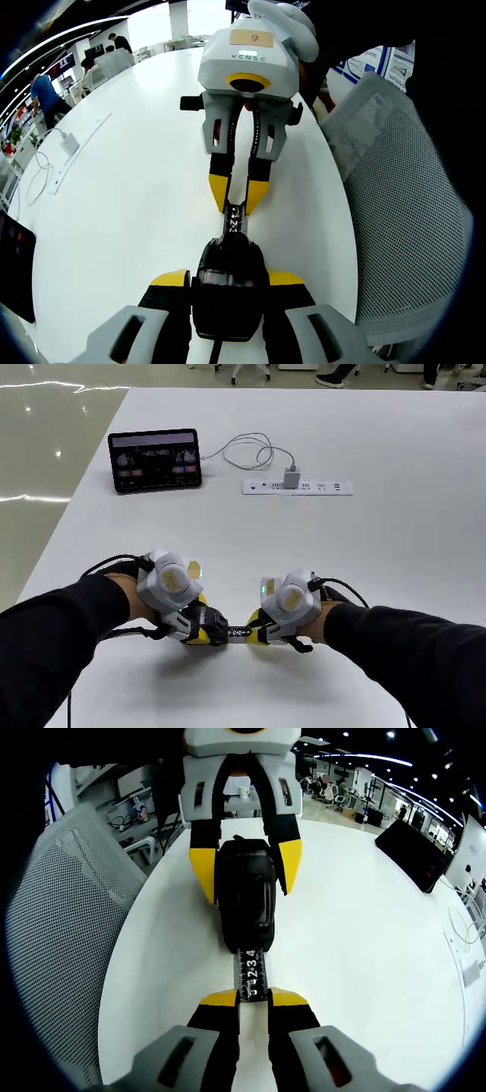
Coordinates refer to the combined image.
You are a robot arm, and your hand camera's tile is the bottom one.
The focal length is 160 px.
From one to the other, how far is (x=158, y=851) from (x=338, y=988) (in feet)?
4.219

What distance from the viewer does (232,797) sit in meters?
0.870

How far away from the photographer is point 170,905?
0.192 meters

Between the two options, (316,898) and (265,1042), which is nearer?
(265,1042)

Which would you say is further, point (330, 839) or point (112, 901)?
point (330, 839)

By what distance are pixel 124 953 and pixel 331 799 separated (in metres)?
5.235

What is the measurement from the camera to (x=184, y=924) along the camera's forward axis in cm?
17.2

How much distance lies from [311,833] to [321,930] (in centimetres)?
29.1

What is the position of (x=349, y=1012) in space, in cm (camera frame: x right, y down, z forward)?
(8.8, 8.7, 10.3)

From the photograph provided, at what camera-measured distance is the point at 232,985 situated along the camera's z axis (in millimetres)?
128

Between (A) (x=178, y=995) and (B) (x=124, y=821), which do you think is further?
(B) (x=124, y=821)

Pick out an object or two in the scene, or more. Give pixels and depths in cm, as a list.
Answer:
- short exposed blade [251, 970]: 13.1 cm

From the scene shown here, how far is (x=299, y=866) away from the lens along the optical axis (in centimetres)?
23.8

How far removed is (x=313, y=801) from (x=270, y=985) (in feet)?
18.160

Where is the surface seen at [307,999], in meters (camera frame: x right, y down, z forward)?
(0.049, 0.072, 0.116)

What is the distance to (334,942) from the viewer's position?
0.151 meters

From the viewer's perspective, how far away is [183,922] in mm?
174

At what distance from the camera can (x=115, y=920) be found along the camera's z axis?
177 mm
